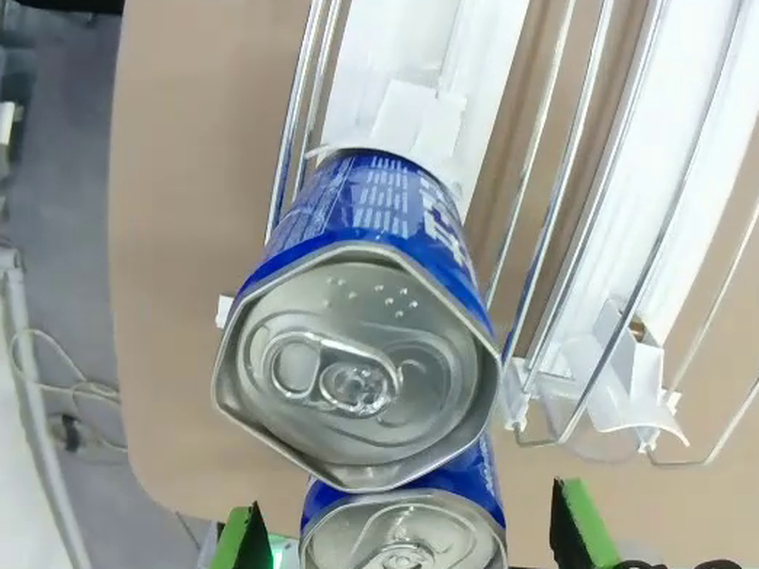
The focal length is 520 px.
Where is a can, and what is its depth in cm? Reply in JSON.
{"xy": [359, 360], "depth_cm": 9.2}
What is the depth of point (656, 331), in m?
0.237
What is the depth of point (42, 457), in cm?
151.7
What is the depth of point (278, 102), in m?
0.191
